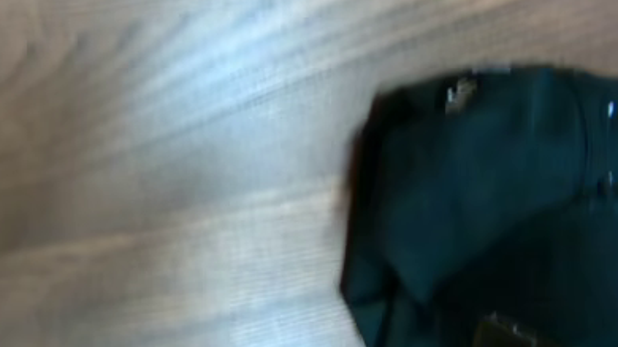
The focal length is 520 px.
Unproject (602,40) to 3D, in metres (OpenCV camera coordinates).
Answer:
(0.206, -0.095, 0.393)

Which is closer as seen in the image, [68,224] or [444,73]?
[68,224]

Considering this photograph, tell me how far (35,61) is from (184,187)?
11.7cm

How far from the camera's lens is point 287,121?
0.331 meters

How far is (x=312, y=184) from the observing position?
34.2 centimetres

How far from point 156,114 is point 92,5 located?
7.5cm

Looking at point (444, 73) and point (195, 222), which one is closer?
point (195, 222)

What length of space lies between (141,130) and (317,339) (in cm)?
18.3

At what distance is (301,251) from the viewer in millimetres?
346

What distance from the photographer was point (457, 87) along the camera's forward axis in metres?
0.347

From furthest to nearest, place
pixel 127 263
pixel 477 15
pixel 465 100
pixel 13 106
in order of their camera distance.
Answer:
1. pixel 477 15
2. pixel 465 100
3. pixel 127 263
4. pixel 13 106

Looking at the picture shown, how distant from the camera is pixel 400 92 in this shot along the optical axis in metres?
0.352

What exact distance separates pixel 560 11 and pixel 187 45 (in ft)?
0.851

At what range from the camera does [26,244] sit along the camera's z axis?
29.2 cm

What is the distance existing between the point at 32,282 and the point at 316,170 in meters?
0.191

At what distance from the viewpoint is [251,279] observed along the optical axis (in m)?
0.338

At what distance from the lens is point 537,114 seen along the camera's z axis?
1.086 feet

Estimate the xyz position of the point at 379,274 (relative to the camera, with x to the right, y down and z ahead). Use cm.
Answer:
(4.5, 6.7, 35.3)

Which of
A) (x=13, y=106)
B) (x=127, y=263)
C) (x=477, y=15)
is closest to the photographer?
(x=13, y=106)

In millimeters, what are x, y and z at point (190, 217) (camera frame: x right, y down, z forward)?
(-75, 28, 320)

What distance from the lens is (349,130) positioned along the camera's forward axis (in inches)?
13.57

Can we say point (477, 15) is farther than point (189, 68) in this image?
Yes

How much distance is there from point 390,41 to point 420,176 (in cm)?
9.2
